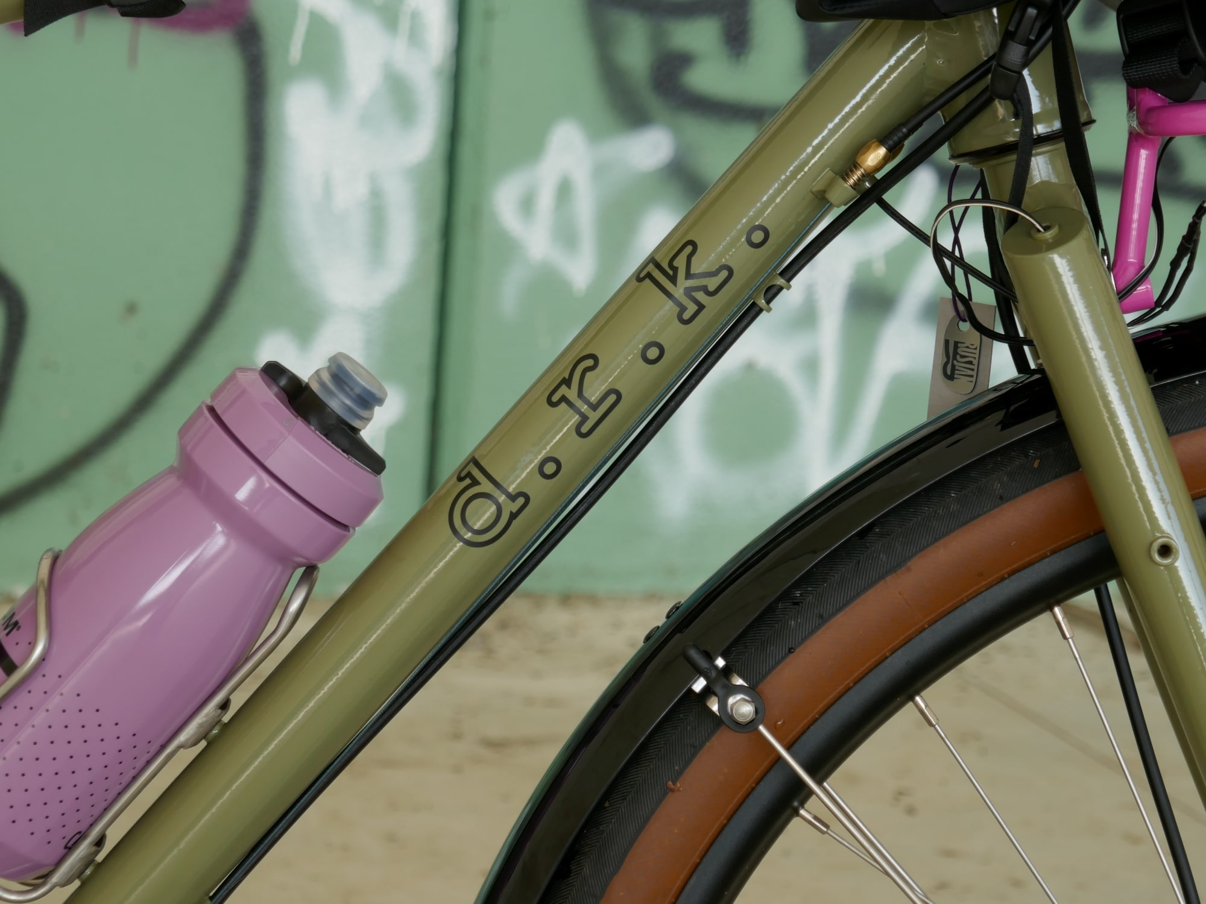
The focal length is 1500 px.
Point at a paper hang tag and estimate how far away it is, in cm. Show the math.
Position in the image: (959, 357)
Edge pixels: (939, 413), (973, 301)
Apparent size = √((973 - 939)² + (413 - 301)²) = 117 px
Actual size ≈ 4.2 cm
Distance = focal length × actual size / apparent size = 1500 × 4.2 / 117 = 53.8 cm
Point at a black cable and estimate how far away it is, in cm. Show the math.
Position in the image: (600, 484)
Edge pixels: (210, 897), (1049, 36)
Apparent size = √((1049 - 210)² + (897 - 36)²) = 1202 px
Actual size ≈ 39.4 cm
Distance = focal length × actual size / apparent size = 1500 × 39.4 / 1202 = 49.2 cm
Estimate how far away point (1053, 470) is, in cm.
46.3
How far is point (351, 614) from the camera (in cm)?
47.7
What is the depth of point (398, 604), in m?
0.474
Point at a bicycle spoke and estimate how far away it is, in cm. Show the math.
Position in the image: (832, 834)
Edge pixels: (796, 809), (886, 874)
Apparent size = √((886 - 796)² + (874 - 809)²) = 111 px
Actual size ≈ 3.7 cm
Distance = focal length × actual size / apparent size = 1500 × 3.7 / 111 = 50.0 cm
